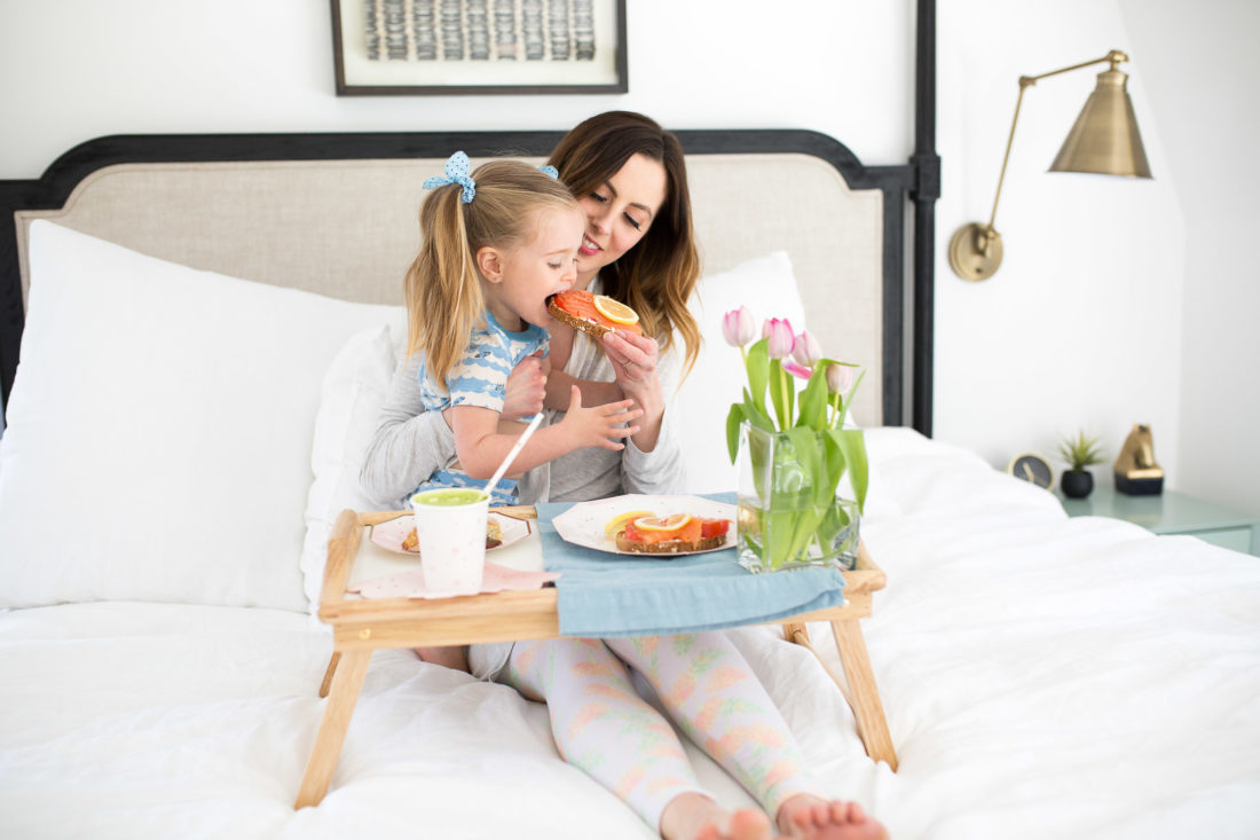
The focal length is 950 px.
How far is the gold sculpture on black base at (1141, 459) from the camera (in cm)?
233.8
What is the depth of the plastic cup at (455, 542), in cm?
89.0
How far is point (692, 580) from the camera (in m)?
0.902
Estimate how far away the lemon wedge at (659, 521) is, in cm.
106.4
